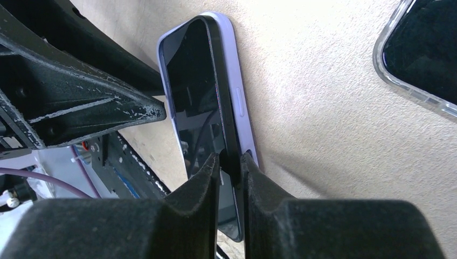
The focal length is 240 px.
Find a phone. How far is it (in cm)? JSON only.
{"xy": [197, 54], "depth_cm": 14.5}
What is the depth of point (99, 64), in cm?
17.0
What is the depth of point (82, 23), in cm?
15.8
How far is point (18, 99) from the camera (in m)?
0.134
